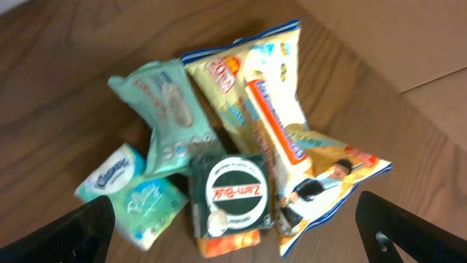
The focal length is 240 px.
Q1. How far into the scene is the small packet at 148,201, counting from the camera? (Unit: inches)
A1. The depth is 7.6 inches.

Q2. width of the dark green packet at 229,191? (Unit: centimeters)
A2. Looks like 6.6 centimeters.

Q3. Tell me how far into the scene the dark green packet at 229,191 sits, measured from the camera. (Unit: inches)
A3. 7.5 inches.

